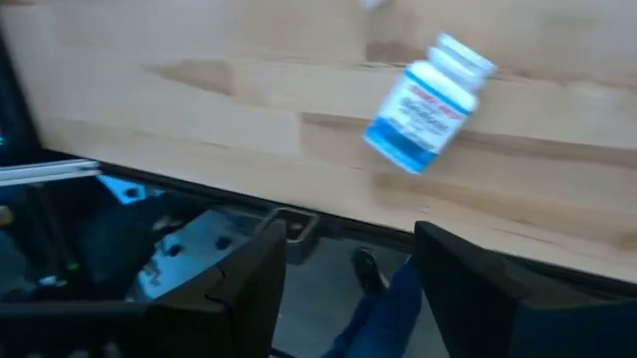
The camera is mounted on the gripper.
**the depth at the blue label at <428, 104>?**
19.8 cm

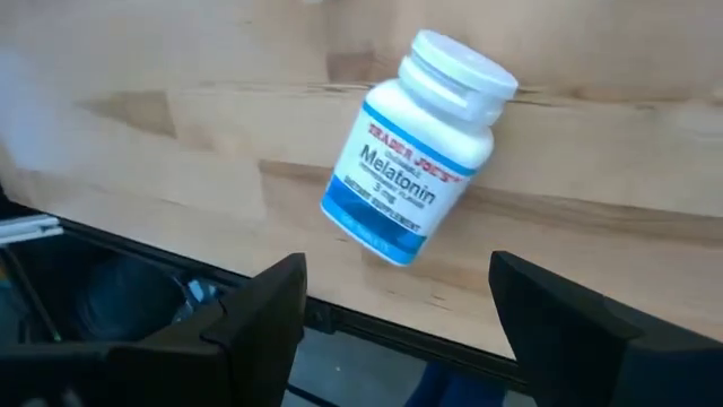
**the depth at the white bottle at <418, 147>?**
12.6 cm

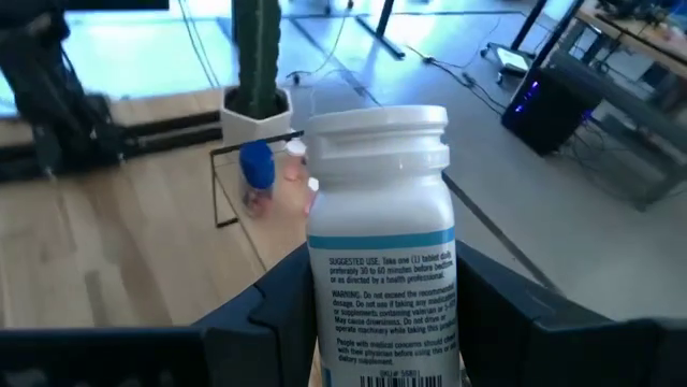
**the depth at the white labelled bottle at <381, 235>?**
7.8 cm

